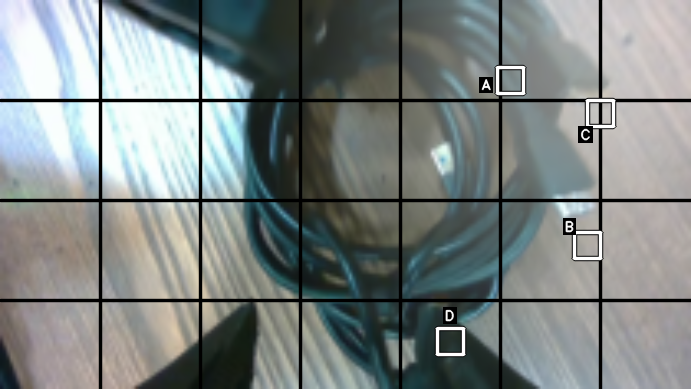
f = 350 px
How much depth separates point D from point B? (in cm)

7.1 cm

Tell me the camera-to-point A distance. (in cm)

12.7 cm

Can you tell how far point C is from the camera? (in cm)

14.3 cm

